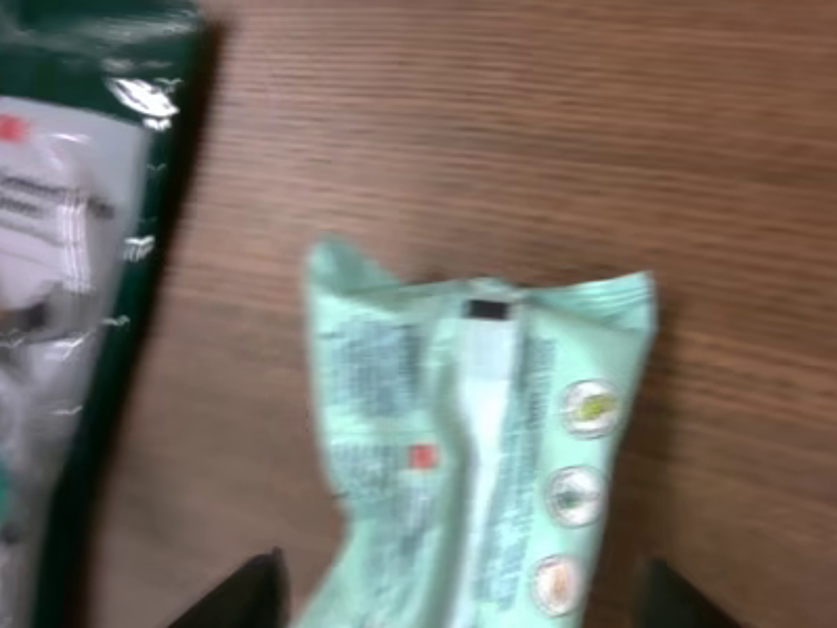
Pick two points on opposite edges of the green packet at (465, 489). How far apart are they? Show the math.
Real span ≈ 6.3 cm
Endpoints: (327, 480), (605, 500)
Span in pixels = √((605 - 327)² + (500 - 480)²) = 279 px
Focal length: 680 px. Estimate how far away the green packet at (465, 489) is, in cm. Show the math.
Depth = focal length · real span / span in pixels = 680 · 6.3 / 279 = 15.4 cm
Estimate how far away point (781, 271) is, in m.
0.156
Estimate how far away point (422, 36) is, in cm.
18.2
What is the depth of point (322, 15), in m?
0.192
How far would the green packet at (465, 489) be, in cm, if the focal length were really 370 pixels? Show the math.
Depth = focal length · real span / span in pixels = 370 · 6.3 / 279 = 8.4 cm
